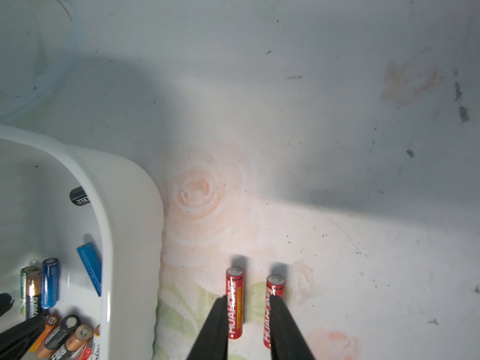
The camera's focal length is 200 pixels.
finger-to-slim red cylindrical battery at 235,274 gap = 5.3 centimeters
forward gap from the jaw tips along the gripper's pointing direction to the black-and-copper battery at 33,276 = 6.7 centimeters
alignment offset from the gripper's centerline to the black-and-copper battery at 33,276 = 19.0 centimeters left, then 6.3 centimeters down
